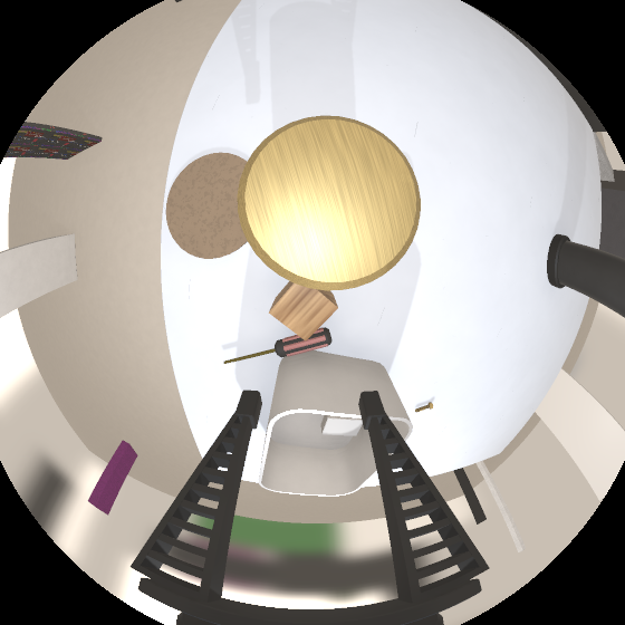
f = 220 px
Input: Which one's further back, the block at column 340, row 425 or the coaster at column 207, row 207?
Output: block
Input: Work out how far the cube at column 303, row 308 is from the camera's viewpoint. In metres, please.
Output: 0.165
Input: Pick the farther one: the screwdriver at column 295, row 345 or the can at column 328, row 203.
Output: screwdriver
Input: Distance of the bin at column 300, row 435 from the lens? In metres, please.
Output: 0.275
Input: Say the depth of pixel column 123, row 179. In metres, please.
Output: 0.727
Input: Camera distance of pixel column 426, row 295? In metres, please.
Output: 0.203
Input: Looking at this photo, what's the depth of pixel column 280, row 152? In metres, please.
Output: 0.055
